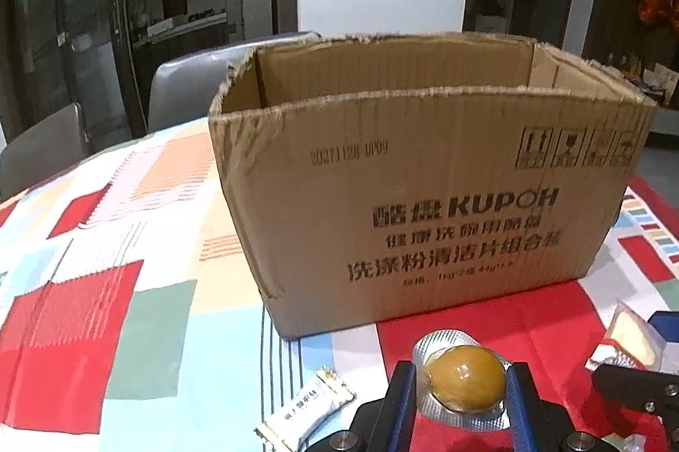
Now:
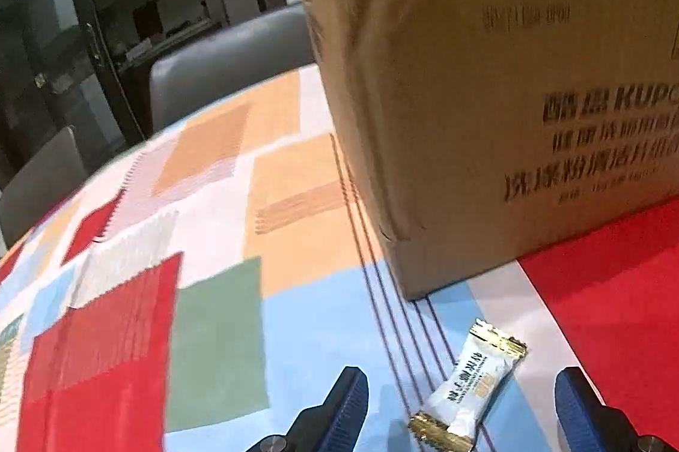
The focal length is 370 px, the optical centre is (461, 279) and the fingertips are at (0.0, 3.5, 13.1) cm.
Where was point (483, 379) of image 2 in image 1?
[312, 410]
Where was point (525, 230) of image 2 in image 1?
[376, 303]
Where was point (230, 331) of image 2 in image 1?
[163, 334]
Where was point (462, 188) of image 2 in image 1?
[313, 269]
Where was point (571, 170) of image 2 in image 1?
[410, 262]
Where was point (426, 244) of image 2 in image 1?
[289, 303]
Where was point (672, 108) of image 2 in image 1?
[523, 212]
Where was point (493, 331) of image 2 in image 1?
[333, 376]
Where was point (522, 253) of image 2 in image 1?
[380, 319]
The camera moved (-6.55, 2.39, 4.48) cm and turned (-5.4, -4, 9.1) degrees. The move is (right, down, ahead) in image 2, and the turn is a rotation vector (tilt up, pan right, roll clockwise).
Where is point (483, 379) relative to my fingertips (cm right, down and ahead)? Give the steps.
Match in image 1: (312, 410)
Lens distortion: too large to triangulate
Estimated depth ≈ 14.6 cm
Right of the camera ≈ 0.9 cm
Down from the camera ≈ 4.1 cm
From the fingertips = (right, down, depth) - fingertips = (0.9, 4.1, 14.6) - (0.0, 3.5, 13.1) = (0.9, 0.6, 1.5) cm
Between the fingers? maybe
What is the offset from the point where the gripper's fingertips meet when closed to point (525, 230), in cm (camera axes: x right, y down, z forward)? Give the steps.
Match in image 1: (376, 303)
Lens distortion: small
Corrected for the turn = (376, 303) rotated by (5.4, 4, -9.1) degrees = (405, 279)
Disparity in x = 405 - 525 = -120 px
Pixels from centre = 405 - 461 = -56 px
Depth = (focal length · move right - pixels from centre · move ahead) / disparity = (370 · (-6.55) - (-56) · 4.48) / (-120) = (-2423.5 - (-250.88)) / (-120) = -2172.62 / (-120) = 18.1 cm
Right of the camera = (x - centre x) · depth / focal length = (525 - 461) · 18.1 / 370 = 3.1 cm
Down from the camera = (y - centre y) · depth / focal length = (230 - 279) · 18.1 / 370 = -2.4 cm
From the fingertips = (right, down, depth) - fingertips = (3.1, -2.4, 18.1) - (0.0, 3.5, 13.1) = (3.1, -5.9, 5.0) cm
Between the fingers? no
